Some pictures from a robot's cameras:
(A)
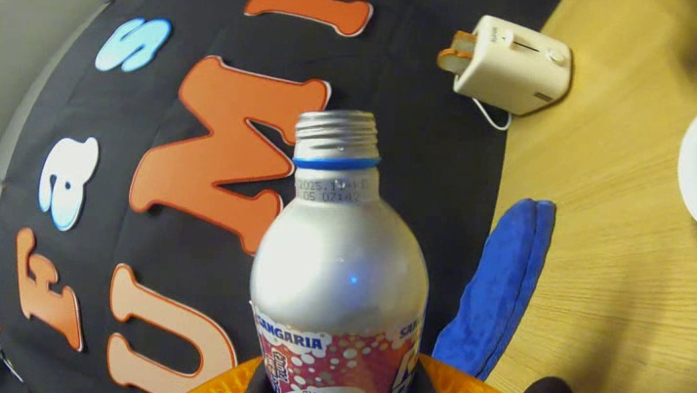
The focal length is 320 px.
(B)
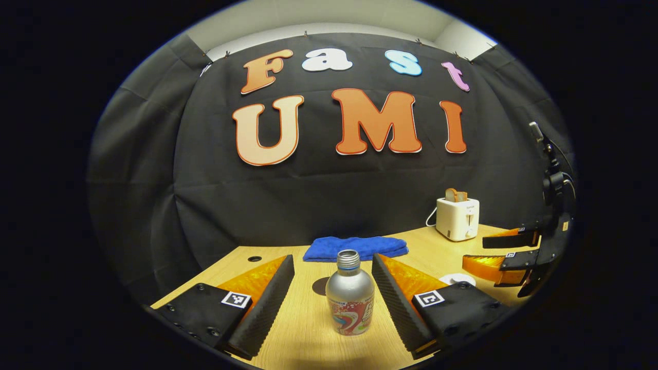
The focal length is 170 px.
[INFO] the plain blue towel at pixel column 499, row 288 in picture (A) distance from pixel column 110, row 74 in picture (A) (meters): 0.936
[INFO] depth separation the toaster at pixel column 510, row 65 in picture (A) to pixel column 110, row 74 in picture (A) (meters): 0.162
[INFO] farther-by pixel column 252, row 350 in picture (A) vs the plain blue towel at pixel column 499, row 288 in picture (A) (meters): 0.067
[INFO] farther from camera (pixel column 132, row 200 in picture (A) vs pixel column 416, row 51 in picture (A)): pixel column 416, row 51 in picture (A)
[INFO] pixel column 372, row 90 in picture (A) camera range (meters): 0.569
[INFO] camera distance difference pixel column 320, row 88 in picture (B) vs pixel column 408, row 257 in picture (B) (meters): 0.107
